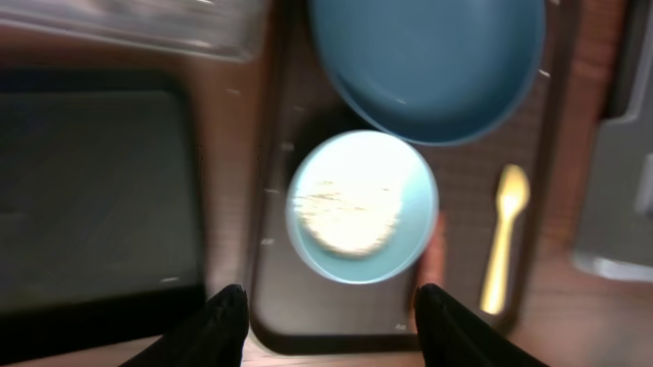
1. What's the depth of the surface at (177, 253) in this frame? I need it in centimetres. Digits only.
26.7
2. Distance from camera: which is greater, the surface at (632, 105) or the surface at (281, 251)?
surface at (632, 105)
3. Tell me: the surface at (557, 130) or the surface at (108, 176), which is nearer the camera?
surface at (108, 176)
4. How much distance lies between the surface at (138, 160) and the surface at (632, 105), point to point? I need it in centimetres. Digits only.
47.2
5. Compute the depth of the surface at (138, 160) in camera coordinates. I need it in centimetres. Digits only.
25.2
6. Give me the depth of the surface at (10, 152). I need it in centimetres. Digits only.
23.1
